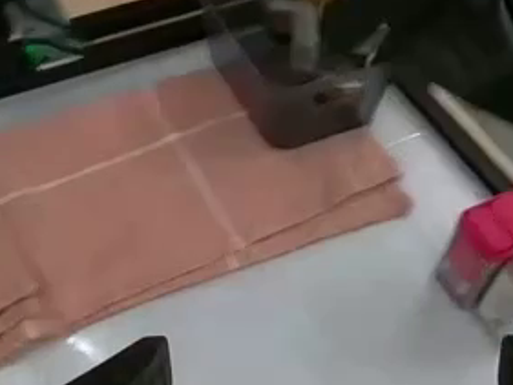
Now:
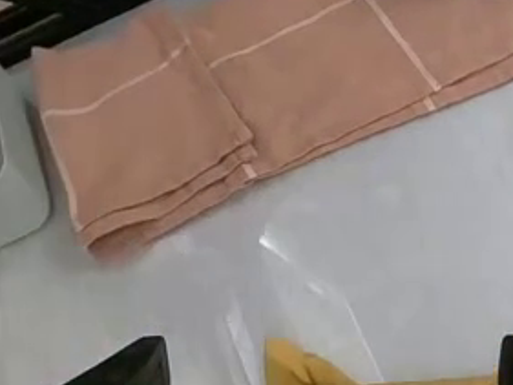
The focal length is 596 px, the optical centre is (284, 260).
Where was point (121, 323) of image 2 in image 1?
out of view
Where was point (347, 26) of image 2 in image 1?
[154, 172]
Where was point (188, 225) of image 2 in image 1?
out of view
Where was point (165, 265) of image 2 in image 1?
out of view
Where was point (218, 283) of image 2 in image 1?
out of view
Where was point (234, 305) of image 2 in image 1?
out of view
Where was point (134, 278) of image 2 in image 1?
out of view
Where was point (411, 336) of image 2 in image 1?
out of view
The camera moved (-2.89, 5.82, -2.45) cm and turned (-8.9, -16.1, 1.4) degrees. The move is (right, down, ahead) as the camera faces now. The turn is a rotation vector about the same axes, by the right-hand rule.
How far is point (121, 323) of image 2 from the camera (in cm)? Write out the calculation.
Same point in image 1: out of view, so can't triangulate
Depth ≈ 49.4 cm
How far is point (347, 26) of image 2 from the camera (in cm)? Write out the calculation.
Same point in image 1: (154, 172)
Lens distortion: small
With the camera's turn undone = (154, 172) rotated by (8.9, 16.1, -1.4) degrees = (319, 78)
Parallax in y = 78 - 26 = 52 px
Pixels from centre = 78 - 260 = -182 px
Depth = (focal length · move down - pixels from centre · move ahead) / parallax = (596 · 5.82 - (-182) · (-2.45)) / 52 = (3468.72 - 445.9) / 52 = 3022.82 / 52 = 58.1 cm
